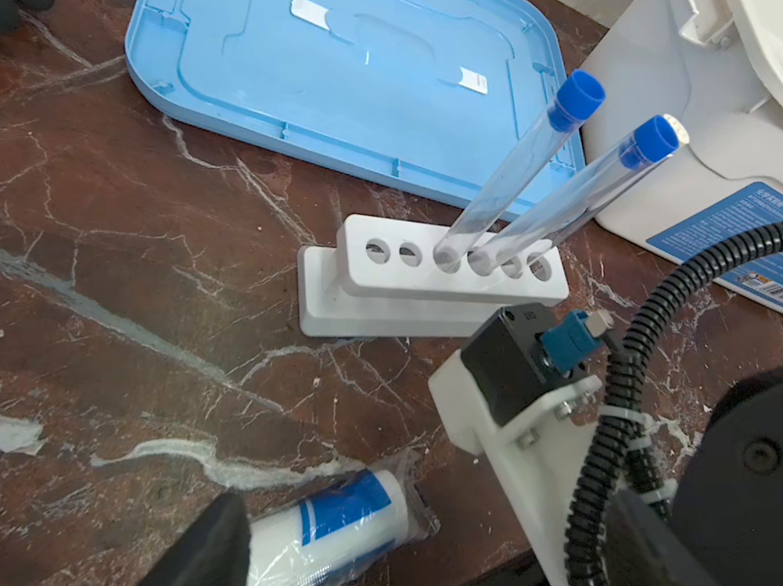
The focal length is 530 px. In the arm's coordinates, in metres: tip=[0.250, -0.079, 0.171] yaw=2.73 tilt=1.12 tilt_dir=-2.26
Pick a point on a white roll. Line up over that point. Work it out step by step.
White roll: pixel (317, 540)
Spot straight below the gripper: (224, 569)
Offset right in the picture ≈ 0.028 m
Offset up in the picture ≈ 0.008 m
Picture right, in the arm's axes = (cos(yaw), sin(yaw)) = (cos(2.73), sin(2.73)) = (-0.916, 0.400)
Picture up, in the arm's axes = (-sin(yaw), cos(yaw)) = (-0.400, -0.916)
Move = offset right × picture right + offset up × picture up = 0.028 × (-0.916, 0.400) + 0.008 × (-0.400, -0.916) = (-0.029, 0.004) m
Goal = tip + move = (0.250, -0.079) + (-0.029, 0.004) = (0.221, -0.075) m
Distance to move = √((-0.029)² + 0.004²) = 0.029 m
Lined up before moving (within 0.02 m)? 0.029 ≥ 0.02, so no
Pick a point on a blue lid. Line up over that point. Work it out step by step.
Blue lid: pixel (579, 97)
Spot straight below the gripper: (224, 569)
Offset right in the picture ≈ 0.067 m
Offset up in the picture ≈ 0.133 m
Picture right, in the arm's axes = (cos(yaw), sin(yaw)) = (cos(2.73), sin(2.73)) = (-0.916, 0.400)
Picture up, in the arm's axes = (-sin(yaw), cos(yaw)) = (-0.400, -0.916)
Move = offset right × picture right + offset up × picture up = 0.067 × (-0.916, 0.400) + 0.133 × (-0.400, -0.916) = (-0.115, -0.095) m
Goal = tip + move = (0.250, -0.079) + (-0.115, -0.095) = (0.135, -0.174) m
Distance to move = √((-0.115)² + (-0.095)²) = 0.149 m
Lined up before moving (within 0.02 m)? 0.149 ≥ 0.02, so no
